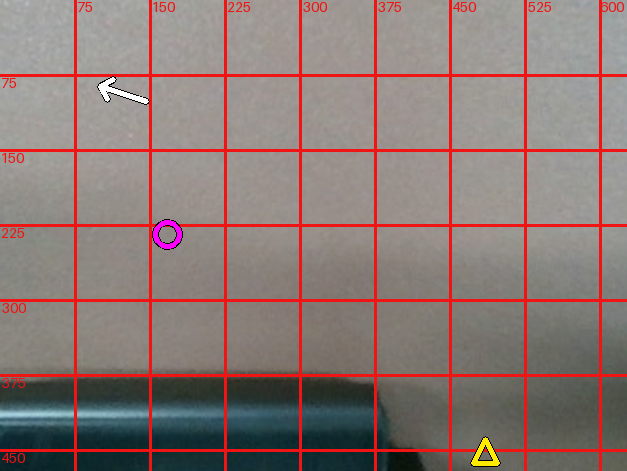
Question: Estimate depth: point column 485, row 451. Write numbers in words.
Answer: sixteen centimetres

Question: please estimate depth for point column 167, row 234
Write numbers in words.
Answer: fifteen centimetres

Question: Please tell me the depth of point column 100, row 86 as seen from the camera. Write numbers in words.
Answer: fifteen centimetres

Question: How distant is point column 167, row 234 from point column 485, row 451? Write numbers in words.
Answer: eight centimetres

